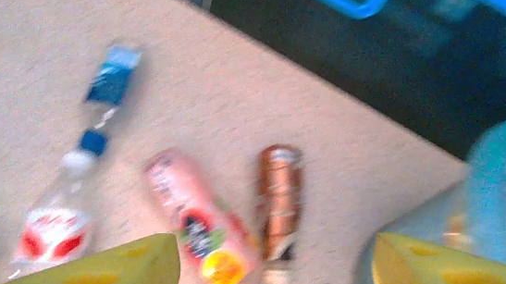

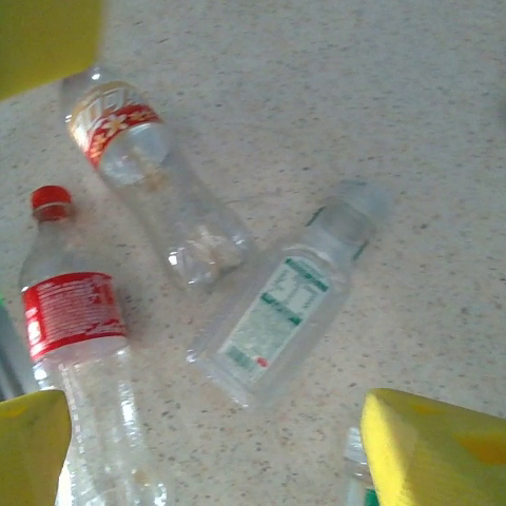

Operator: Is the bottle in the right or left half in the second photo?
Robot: left
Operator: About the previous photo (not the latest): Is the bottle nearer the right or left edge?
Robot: left
